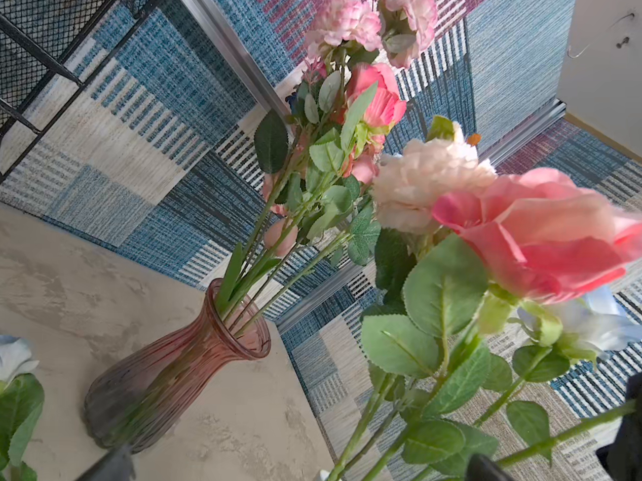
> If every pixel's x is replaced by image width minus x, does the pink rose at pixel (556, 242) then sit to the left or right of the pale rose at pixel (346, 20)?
left
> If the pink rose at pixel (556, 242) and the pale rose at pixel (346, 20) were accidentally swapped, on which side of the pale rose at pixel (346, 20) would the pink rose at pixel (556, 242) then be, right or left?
left
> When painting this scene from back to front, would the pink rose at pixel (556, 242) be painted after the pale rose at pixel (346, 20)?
yes
